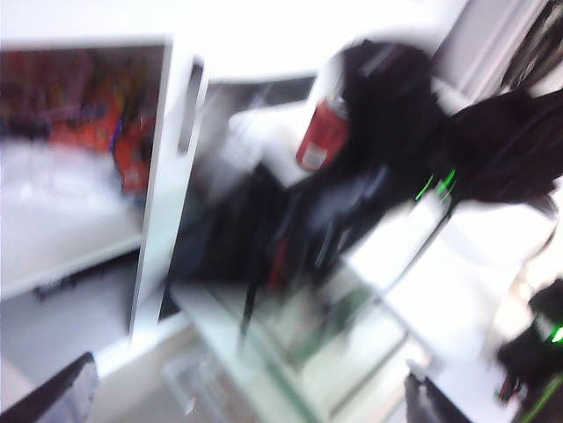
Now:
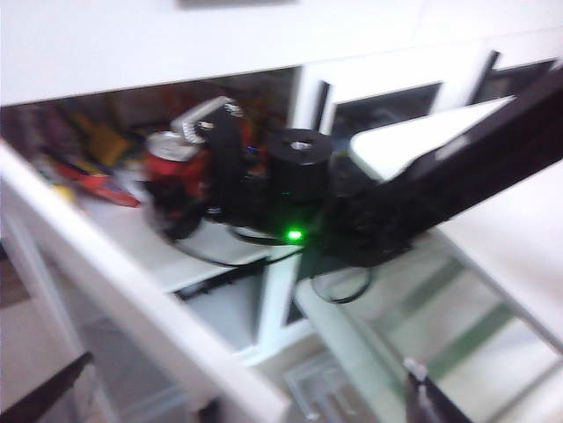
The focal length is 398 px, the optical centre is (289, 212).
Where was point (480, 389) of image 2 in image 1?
[346, 366]
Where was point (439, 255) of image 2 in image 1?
hidden
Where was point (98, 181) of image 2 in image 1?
out of view
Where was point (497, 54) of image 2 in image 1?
hidden
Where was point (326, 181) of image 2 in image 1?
moved
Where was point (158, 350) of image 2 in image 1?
out of view
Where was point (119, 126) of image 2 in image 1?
out of view
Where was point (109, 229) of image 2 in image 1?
out of view
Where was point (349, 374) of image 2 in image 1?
[226, 366]
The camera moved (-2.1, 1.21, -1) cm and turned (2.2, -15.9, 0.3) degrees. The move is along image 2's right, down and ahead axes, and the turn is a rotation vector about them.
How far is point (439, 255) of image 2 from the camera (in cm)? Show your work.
In image 1: hidden, so can't triangulate
Depth ≈ 101.3 cm
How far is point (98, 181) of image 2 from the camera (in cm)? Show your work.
In image 1: out of view, so can't triangulate
Depth ≈ 72.9 cm
